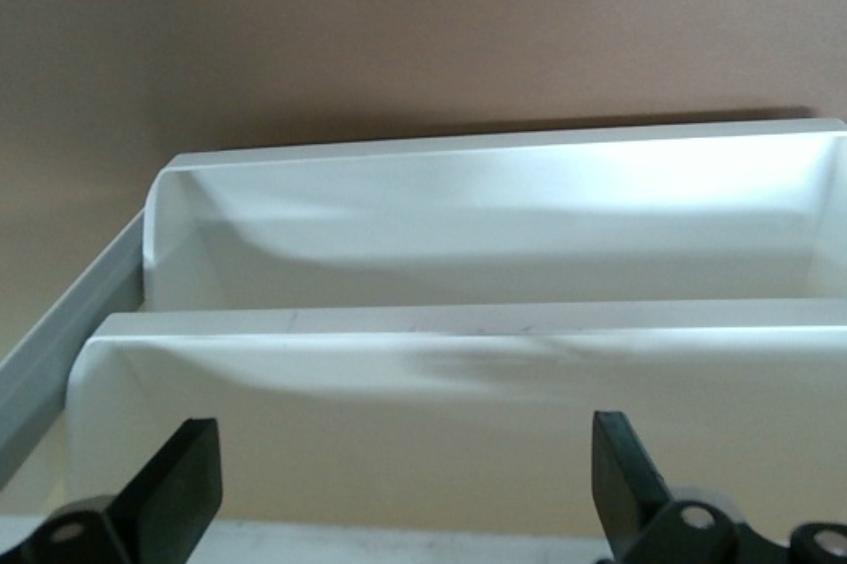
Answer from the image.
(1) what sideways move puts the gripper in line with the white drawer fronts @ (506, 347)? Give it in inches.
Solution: The left-right offset of the white drawer fronts @ (506, 347) with respect to the end effector is 1.1in right.
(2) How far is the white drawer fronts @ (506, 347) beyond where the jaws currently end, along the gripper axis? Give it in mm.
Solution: The remaining forward travel before the fingers are even with the white drawer fronts @ (506, 347) is 15mm.
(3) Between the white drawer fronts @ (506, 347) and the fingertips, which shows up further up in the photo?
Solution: The white drawer fronts @ (506, 347) is further up in the photo.
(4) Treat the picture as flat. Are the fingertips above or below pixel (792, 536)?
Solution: The fingertips appear above pixel (792, 536) in the picture.
